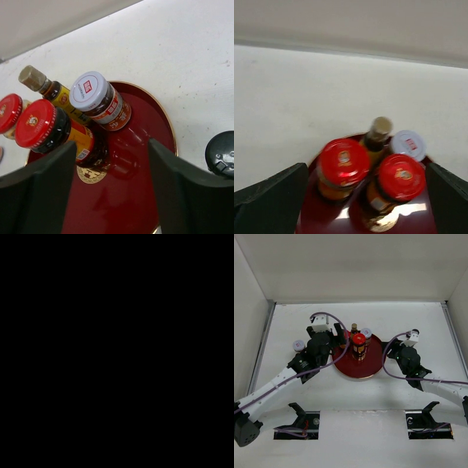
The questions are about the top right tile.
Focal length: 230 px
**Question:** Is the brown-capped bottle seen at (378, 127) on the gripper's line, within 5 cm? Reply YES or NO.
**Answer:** NO

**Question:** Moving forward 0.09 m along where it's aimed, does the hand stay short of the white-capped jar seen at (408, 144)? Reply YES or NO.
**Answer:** YES

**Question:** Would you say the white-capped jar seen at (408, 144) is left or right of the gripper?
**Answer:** right

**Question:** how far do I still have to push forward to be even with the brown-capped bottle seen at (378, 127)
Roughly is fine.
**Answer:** Close to 5 in.

